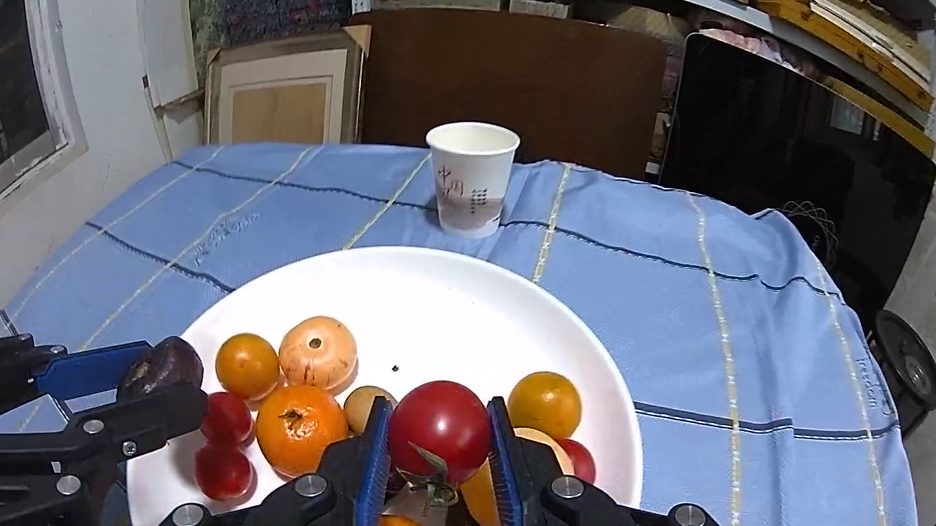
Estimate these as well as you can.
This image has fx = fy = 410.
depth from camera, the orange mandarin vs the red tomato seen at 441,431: farther
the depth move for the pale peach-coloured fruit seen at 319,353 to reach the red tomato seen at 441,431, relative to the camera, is closer
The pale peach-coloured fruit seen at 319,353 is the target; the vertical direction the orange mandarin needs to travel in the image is up.
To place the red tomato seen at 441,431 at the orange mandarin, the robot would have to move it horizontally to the left in the image.
